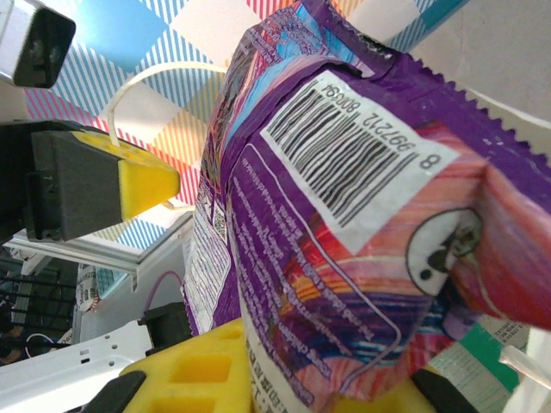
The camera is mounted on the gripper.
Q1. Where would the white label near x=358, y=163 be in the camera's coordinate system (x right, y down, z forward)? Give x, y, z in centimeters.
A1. (1.3, -0.7, 5.1)

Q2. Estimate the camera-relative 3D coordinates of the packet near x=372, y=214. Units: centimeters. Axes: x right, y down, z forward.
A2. (1.4, 0.1, 4.7)

